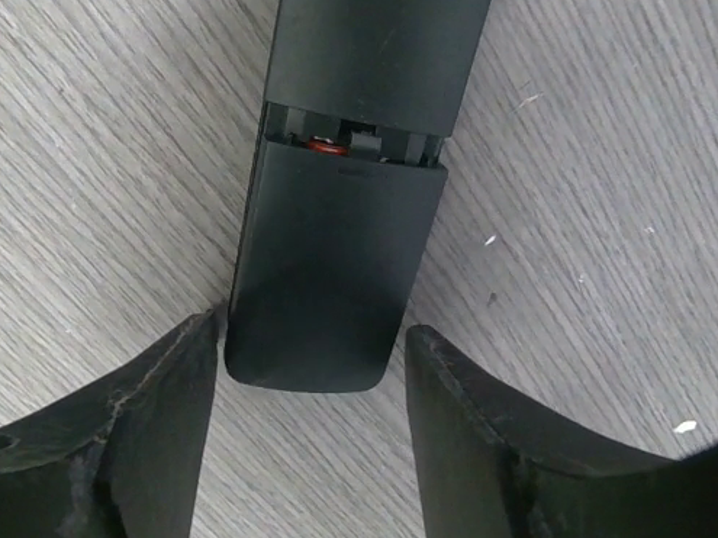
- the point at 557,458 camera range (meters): 0.070
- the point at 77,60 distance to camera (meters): 0.123
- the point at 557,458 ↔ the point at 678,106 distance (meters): 0.098
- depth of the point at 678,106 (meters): 0.137
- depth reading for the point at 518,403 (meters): 0.095
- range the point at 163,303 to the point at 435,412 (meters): 0.073
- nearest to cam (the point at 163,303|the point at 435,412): point at 435,412
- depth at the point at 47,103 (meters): 0.126
